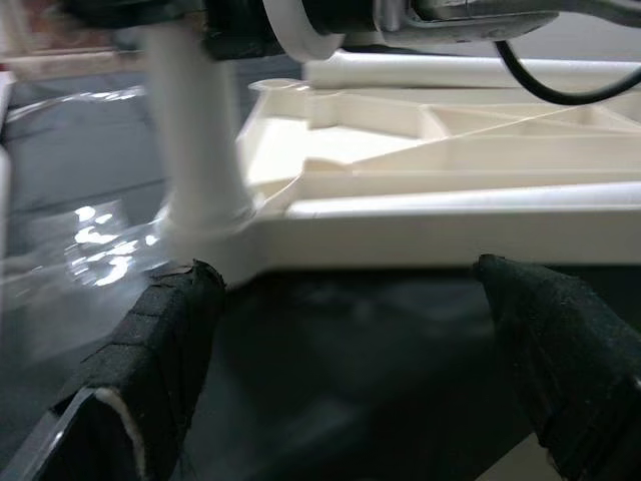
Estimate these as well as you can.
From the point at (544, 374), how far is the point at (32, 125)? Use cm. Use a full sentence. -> The segment joining the point at (544, 374) and the point at (32, 125) has a length of 54.8 cm.
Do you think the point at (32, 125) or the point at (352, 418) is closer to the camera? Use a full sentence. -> Looking at the point at (32, 125) and the point at (352, 418), what sits nearer the lens is the point at (352, 418).
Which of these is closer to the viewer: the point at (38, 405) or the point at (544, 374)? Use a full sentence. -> Of the point at (38, 405) and the point at (544, 374), the lower depth value goes to the point at (544, 374).
